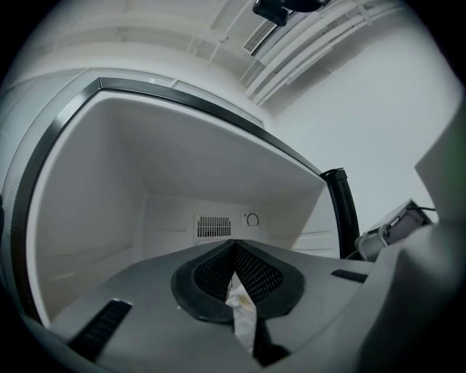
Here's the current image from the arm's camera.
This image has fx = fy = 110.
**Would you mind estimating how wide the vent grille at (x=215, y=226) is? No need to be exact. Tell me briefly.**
Looks like 5 cm.

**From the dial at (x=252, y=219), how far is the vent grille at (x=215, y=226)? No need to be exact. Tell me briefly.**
approx 12 cm

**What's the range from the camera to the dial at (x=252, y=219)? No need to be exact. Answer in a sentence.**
I'd say 32 cm.

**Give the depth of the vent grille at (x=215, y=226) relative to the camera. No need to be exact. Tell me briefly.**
Close to 26 cm.

